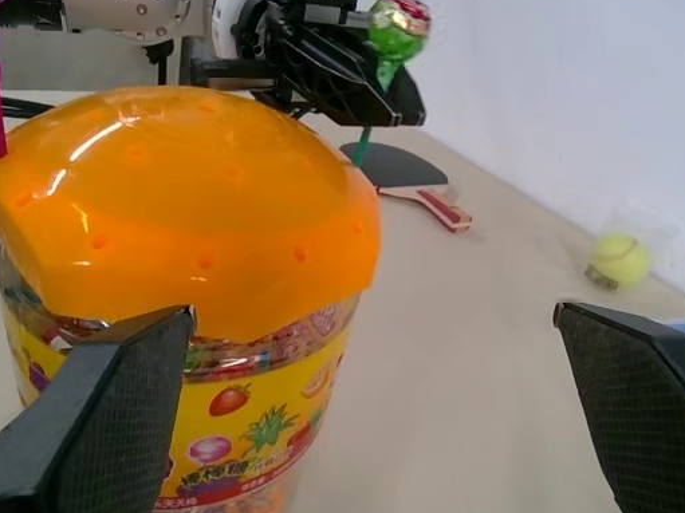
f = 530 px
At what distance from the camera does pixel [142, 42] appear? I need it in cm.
~30 centimeters.

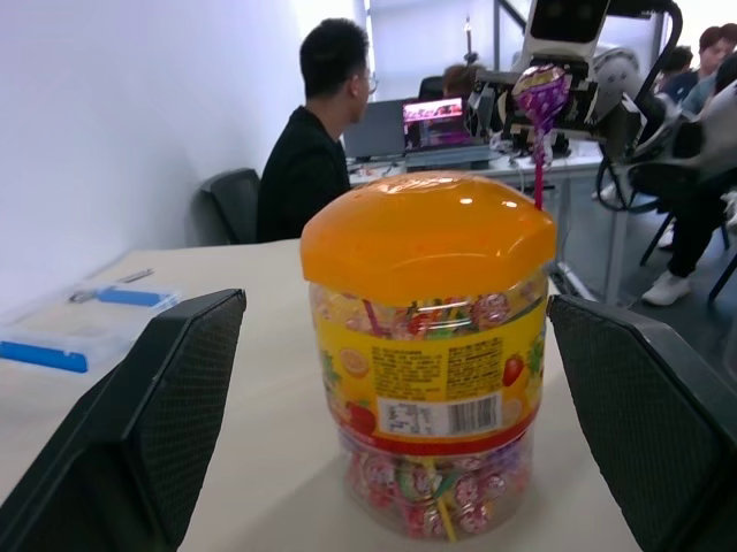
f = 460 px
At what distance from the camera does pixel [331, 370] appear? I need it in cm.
~23 centimeters.

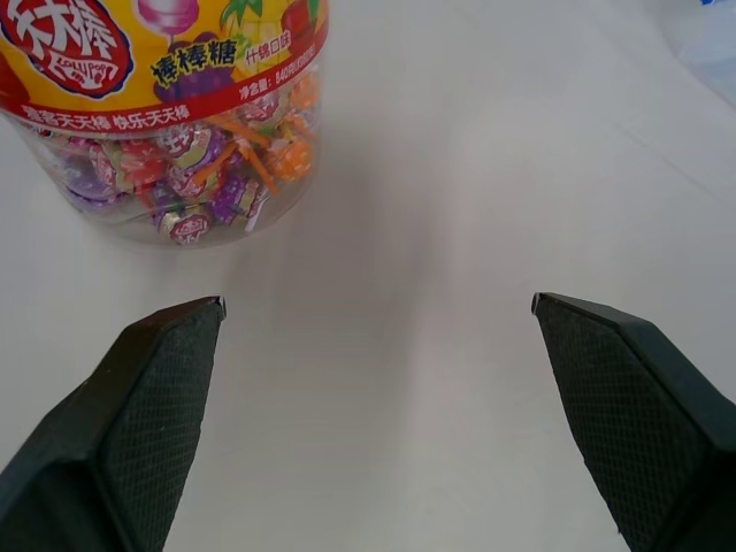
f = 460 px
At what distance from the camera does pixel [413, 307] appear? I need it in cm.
~20 centimeters.

